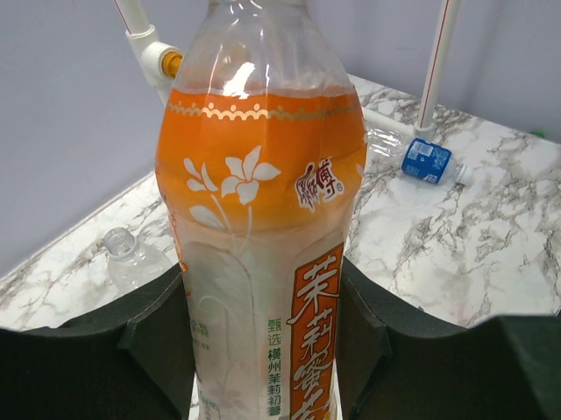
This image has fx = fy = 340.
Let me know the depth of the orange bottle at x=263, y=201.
3.1 inches.
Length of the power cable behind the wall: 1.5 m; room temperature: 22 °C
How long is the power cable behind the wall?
The power cable behind the wall is 1.5 m long.
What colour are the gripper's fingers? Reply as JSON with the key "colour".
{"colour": "black"}
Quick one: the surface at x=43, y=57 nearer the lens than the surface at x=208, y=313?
Nope.
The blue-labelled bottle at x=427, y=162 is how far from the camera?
23.1 inches.
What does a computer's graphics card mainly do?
A graphics card mainly processes and renders the images shown on the screen.
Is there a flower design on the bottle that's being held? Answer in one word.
Yes
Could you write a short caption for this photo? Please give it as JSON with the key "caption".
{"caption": "A gripper holding a drink bottle above a marble-patterned surface"}
